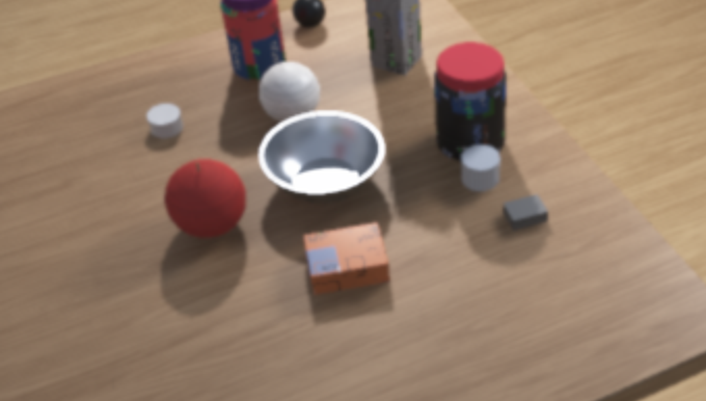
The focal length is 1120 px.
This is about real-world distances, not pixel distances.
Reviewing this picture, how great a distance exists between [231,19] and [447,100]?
0.271 meters

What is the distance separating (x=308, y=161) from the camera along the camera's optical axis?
1.193m

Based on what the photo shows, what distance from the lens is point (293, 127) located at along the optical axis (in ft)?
3.900

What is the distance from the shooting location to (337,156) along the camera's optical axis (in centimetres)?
119.4

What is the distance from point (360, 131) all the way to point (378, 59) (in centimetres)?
15.2

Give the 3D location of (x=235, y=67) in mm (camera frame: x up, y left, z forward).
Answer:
(148, 129, 1304)

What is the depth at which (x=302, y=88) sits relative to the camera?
1208mm

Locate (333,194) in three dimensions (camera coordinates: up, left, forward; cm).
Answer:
(0.6, 1.8, 110.8)

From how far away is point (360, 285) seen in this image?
1.061 metres

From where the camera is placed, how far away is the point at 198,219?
1083 millimetres

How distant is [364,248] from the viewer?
106.4 centimetres

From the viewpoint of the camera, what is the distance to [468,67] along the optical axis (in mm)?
1123

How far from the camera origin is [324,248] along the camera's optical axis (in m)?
1.068

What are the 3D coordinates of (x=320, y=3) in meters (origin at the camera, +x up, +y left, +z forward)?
(0.231, 0.035, 1.359)
